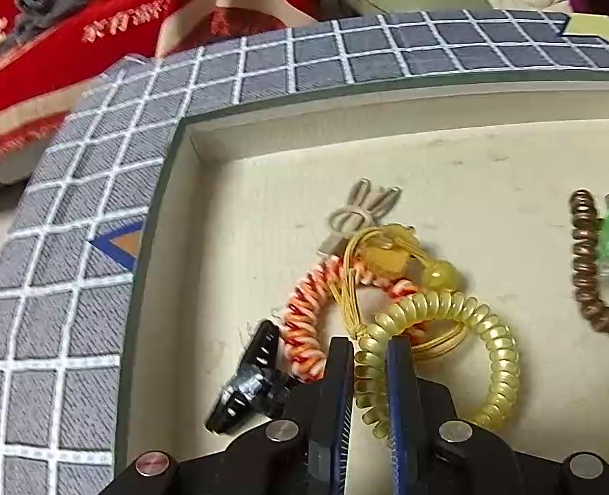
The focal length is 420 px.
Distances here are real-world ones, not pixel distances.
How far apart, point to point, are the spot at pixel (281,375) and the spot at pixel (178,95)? roughly 24.0cm
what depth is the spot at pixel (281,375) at Estimated at 13.3cm.
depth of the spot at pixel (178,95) It's 29.4cm away.
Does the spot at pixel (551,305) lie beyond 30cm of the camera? No
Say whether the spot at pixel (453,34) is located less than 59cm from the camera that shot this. Yes
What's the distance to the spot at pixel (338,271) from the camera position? Somewhere near 15.2cm.
